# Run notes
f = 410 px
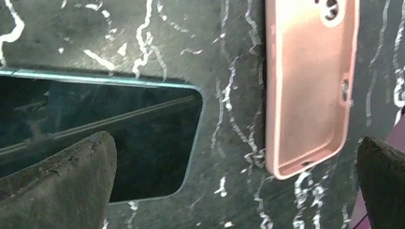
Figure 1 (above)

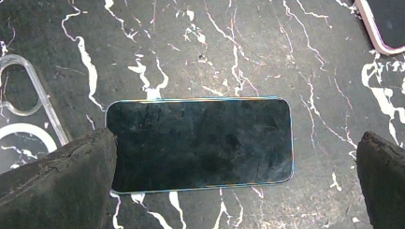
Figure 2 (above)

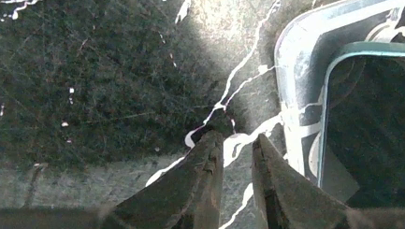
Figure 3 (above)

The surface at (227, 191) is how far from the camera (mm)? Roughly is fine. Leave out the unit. 173
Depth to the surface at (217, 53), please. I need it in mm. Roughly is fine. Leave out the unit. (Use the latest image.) 127
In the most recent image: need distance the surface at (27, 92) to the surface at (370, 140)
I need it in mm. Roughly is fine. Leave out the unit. 116
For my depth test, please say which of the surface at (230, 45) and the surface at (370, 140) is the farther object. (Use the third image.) surface at (370, 140)
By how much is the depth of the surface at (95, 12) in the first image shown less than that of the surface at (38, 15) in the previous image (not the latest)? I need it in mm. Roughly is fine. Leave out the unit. 138
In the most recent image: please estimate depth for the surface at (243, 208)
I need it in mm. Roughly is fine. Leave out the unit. 184
